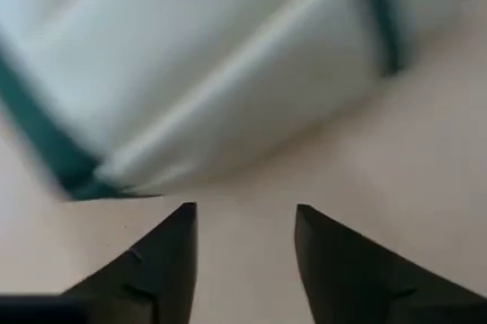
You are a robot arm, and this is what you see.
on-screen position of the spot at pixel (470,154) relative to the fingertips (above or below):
above
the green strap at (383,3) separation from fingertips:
69 millimetres
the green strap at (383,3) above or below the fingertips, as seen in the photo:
above
